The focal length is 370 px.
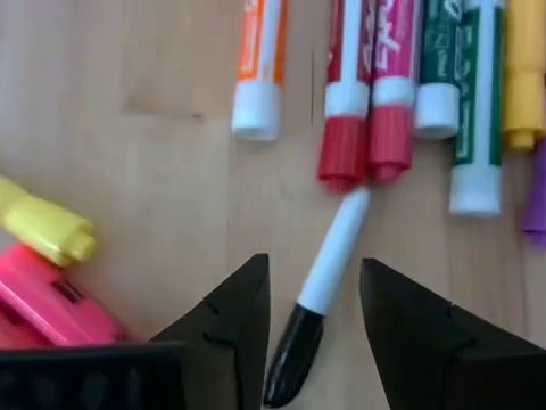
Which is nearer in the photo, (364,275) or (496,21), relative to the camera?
(364,275)

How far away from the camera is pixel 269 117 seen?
145 millimetres

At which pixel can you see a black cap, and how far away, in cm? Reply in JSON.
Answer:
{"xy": [296, 353], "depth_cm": 14.0}

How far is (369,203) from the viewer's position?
6.03 inches

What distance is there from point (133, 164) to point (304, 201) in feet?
0.235

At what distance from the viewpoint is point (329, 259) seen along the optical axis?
145 millimetres

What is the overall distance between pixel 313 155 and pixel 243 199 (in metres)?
0.035

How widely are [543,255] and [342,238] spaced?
0.091 meters

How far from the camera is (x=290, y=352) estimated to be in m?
0.140

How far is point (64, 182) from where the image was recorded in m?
0.151

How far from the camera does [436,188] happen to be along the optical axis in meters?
0.156

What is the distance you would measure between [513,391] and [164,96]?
152mm

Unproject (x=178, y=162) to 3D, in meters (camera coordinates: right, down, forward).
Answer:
(-0.039, -0.018, 0.154)

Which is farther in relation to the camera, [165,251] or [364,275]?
[165,251]

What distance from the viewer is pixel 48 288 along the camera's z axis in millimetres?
132

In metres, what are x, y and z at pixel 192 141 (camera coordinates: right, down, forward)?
(-0.033, -0.026, 0.155)

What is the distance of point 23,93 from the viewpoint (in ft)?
0.505
